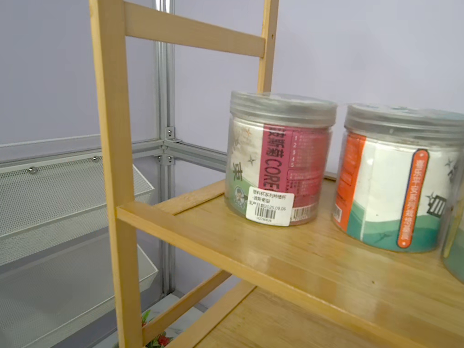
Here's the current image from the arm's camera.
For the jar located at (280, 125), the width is 0.075 m.
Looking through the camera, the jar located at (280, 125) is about 0.211 m away.
